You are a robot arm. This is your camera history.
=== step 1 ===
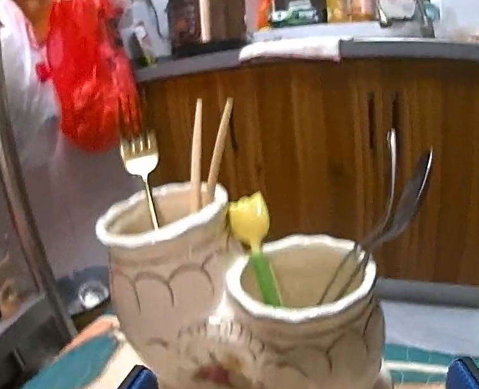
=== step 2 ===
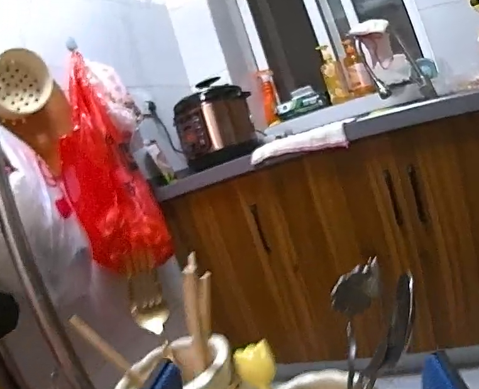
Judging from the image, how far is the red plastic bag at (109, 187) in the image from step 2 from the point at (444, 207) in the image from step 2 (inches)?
35.0 inches.
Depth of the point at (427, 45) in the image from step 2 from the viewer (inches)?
53.6 inches.
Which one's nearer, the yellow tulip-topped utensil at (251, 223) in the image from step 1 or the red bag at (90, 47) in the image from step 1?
The yellow tulip-topped utensil.
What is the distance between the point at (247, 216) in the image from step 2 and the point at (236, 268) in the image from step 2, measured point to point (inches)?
7.3 inches.
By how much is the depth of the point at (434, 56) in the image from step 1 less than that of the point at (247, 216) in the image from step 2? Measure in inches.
14.0 inches.
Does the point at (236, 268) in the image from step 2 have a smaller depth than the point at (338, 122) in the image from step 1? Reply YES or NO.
NO.
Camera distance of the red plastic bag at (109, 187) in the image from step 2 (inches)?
40.5 inches.
